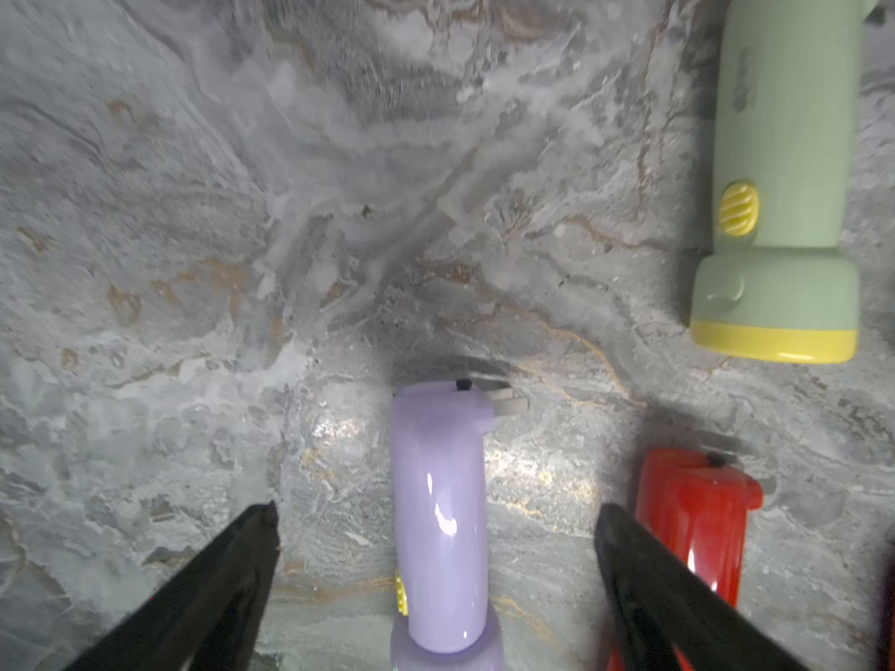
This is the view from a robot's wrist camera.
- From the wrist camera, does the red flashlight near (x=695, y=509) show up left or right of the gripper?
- Right
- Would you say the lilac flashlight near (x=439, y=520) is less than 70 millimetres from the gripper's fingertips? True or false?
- True
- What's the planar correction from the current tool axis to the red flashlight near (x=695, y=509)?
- 3.8 inches right and 1.5 inches down
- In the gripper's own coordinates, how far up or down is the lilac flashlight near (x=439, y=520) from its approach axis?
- 1.4 inches down
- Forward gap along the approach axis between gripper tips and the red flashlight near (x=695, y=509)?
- 1.3 inches
